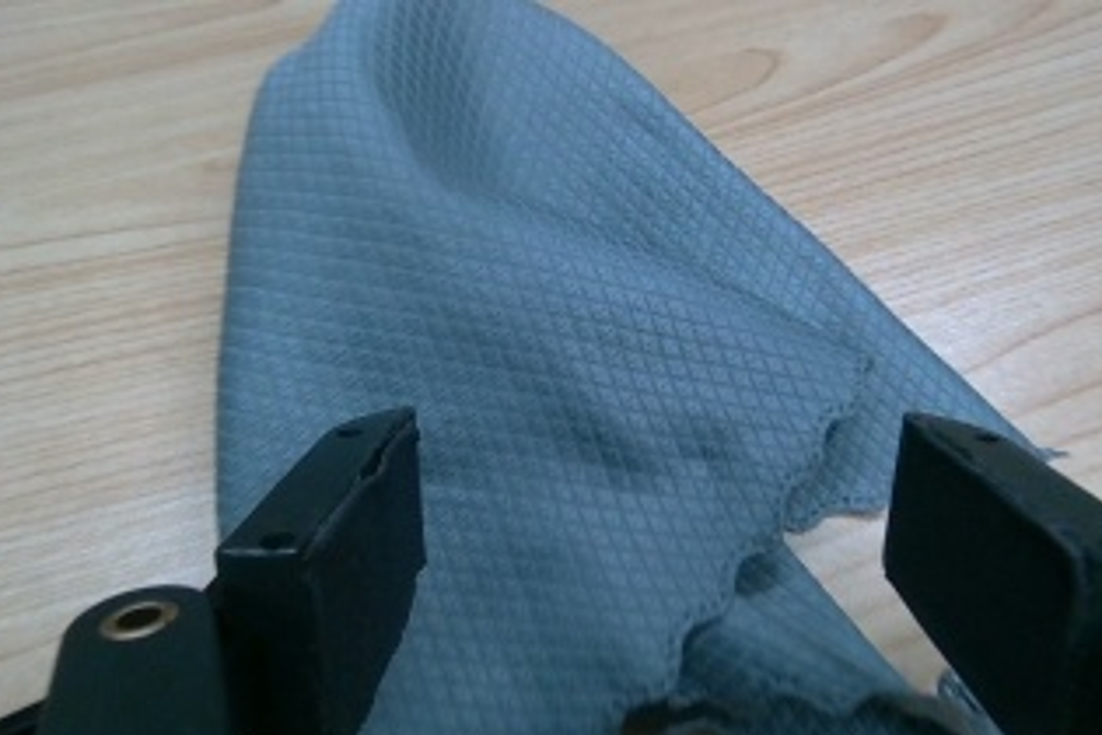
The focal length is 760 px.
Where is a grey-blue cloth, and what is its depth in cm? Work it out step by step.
Location: (516, 267)
Edge pixels: (222, 418), (998, 418)
Apparent size = 998 - 222 = 776 px
True size ≈ 13.8 cm
Depth = focal length · true size / apparent size = 760 · 13.8 / 776 = 13.5 cm
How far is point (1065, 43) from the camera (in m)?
0.201
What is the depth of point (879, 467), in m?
0.126
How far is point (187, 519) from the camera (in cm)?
13.0
